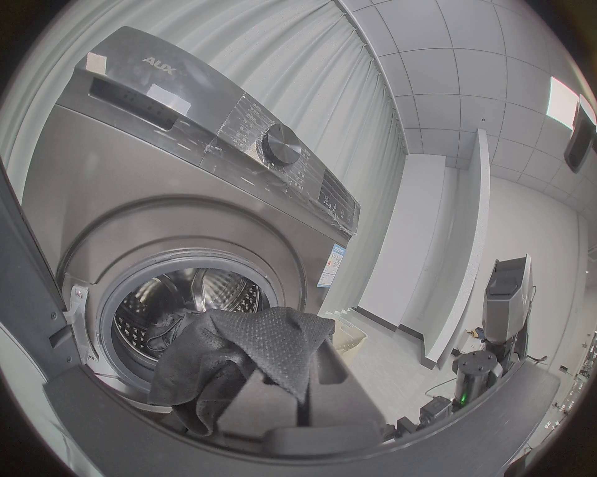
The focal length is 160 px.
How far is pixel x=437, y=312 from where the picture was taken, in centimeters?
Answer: approximately 161.8 cm
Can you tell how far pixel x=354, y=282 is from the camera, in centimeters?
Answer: approximately 197.3 cm
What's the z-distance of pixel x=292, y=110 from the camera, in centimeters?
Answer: approximately 77.8 cm
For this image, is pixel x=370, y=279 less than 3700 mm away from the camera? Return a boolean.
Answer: true
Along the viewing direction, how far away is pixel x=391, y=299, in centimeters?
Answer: approximately 206.3 cm
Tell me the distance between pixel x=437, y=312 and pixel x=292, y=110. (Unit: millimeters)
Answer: approximately 2727 mm
